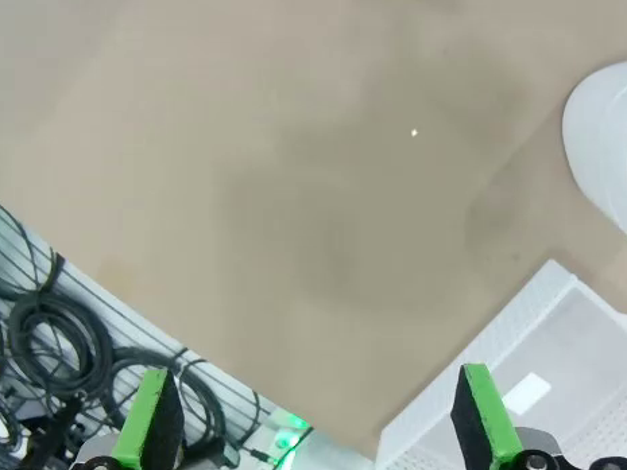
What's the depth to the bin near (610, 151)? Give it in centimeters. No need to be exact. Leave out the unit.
27

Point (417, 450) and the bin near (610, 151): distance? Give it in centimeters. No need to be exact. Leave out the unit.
39

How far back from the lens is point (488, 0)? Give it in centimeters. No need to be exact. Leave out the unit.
35

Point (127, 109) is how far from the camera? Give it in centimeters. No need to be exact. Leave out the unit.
43

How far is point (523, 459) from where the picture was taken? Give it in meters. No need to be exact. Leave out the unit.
0.09

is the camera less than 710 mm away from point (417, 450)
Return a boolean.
true

